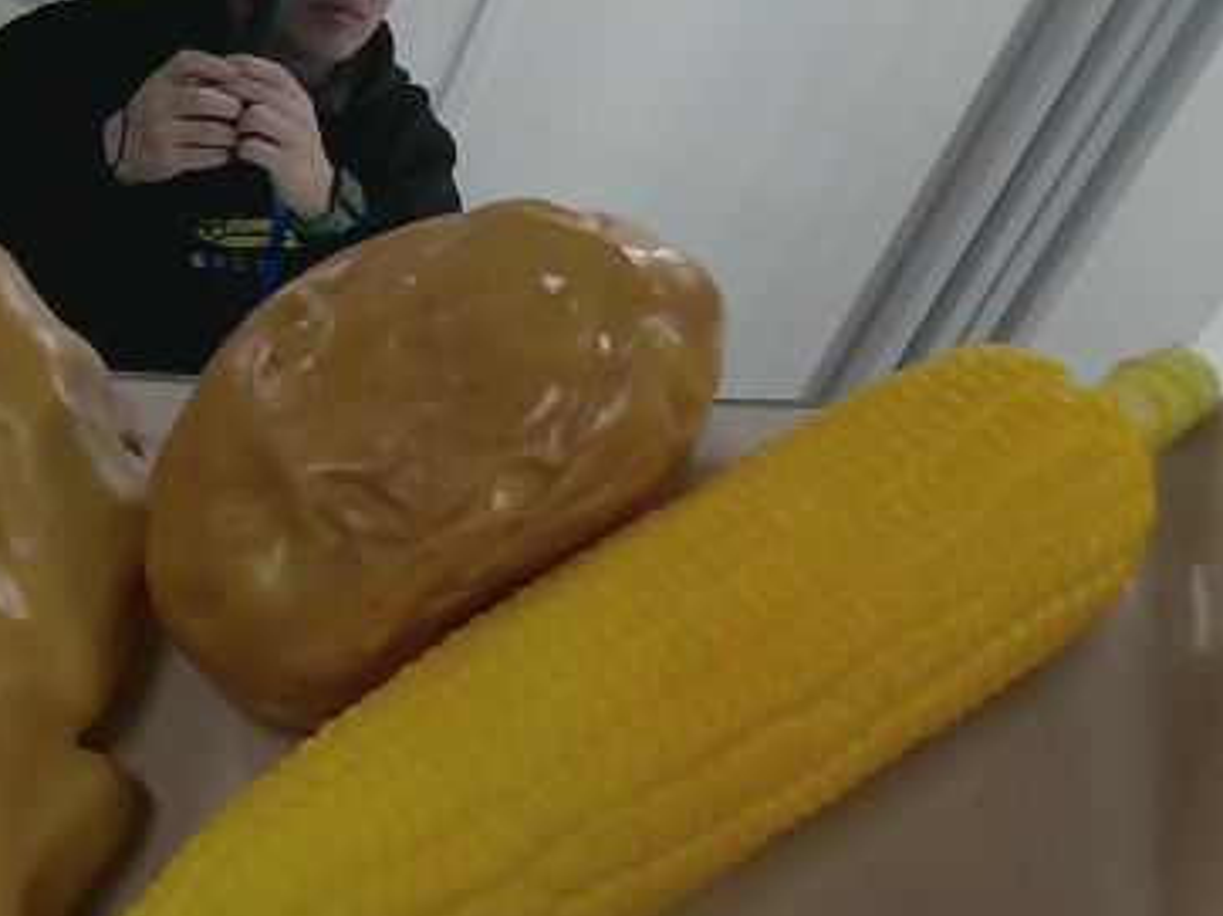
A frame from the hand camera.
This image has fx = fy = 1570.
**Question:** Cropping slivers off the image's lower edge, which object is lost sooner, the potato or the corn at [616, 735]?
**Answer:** The corn.

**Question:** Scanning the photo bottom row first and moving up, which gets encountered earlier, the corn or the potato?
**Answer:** The corn.

